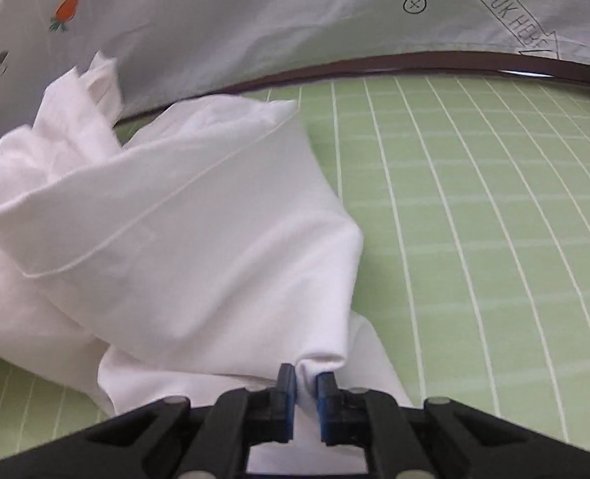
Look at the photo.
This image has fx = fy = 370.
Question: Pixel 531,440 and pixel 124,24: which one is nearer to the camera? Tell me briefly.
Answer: Looks like pixel 531,440.

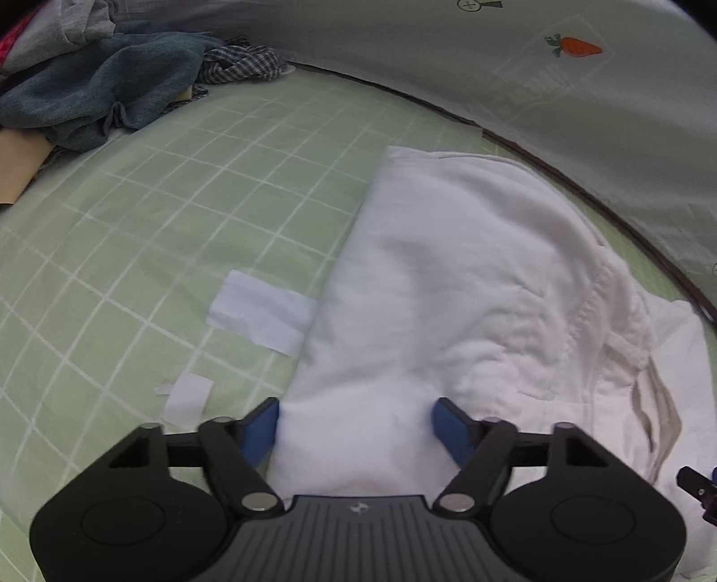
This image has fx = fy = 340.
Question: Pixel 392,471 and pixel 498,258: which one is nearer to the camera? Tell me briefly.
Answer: Looks like pixel 392,471.

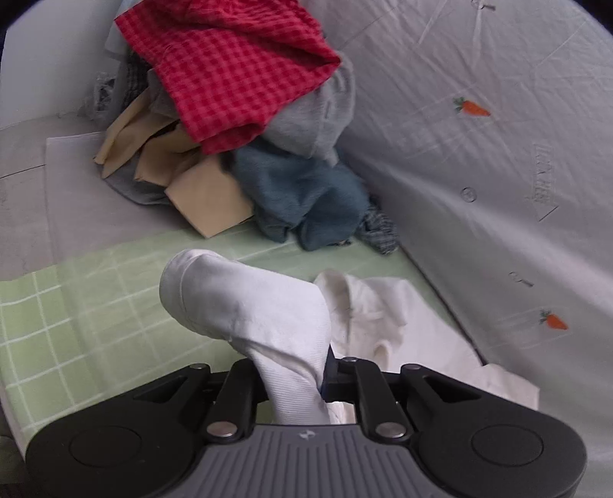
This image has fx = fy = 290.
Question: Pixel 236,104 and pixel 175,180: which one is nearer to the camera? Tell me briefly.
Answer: Looks like pixel 236,104.

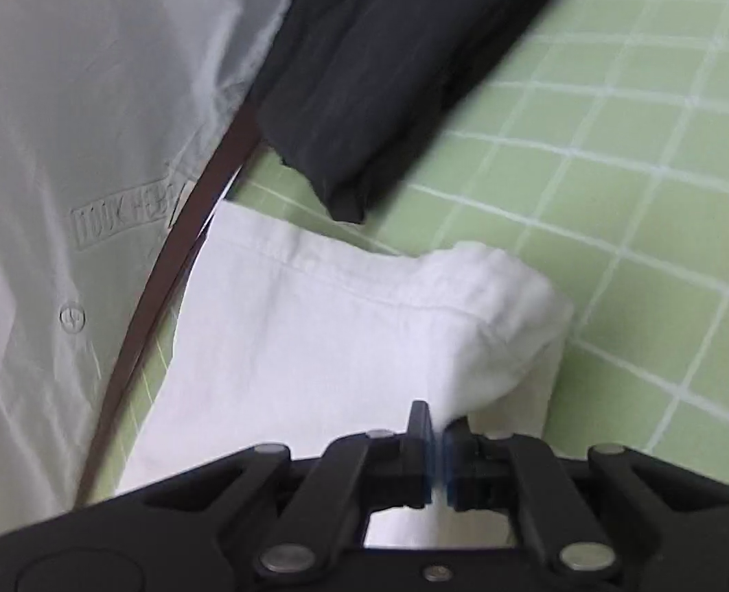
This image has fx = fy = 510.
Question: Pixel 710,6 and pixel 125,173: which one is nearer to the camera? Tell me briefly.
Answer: Looks like pixel 710,6.

